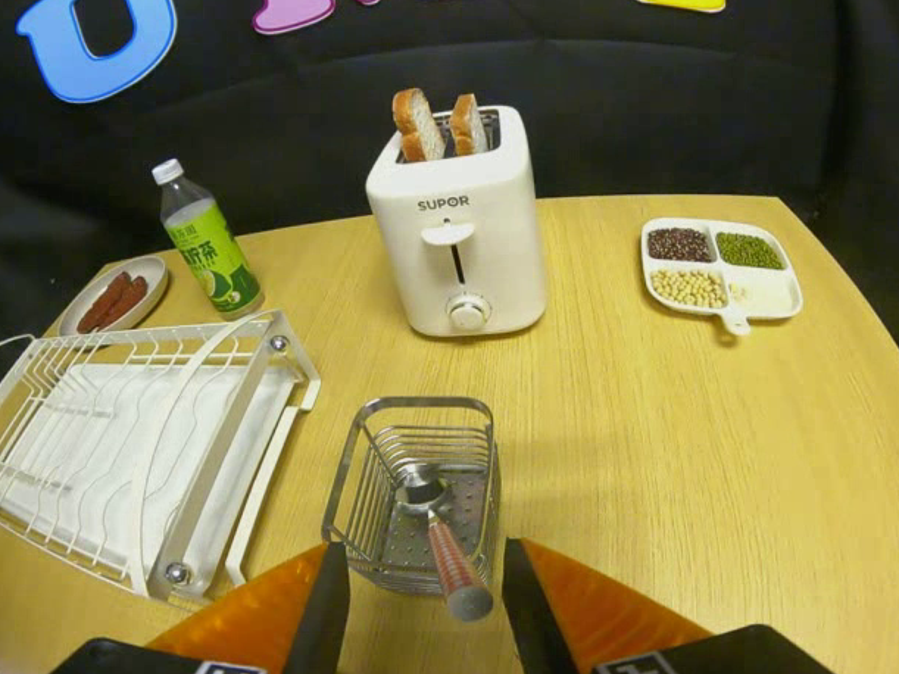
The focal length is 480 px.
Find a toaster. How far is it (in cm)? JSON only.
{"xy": [456, 206], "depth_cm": 30.3}
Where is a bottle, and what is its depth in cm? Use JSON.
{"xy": [189, 206], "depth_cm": 39.9}
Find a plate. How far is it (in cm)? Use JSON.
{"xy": [143, 268], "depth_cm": 63.0}
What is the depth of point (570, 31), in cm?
44.8
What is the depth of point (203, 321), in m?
0.505
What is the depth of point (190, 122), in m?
0.557
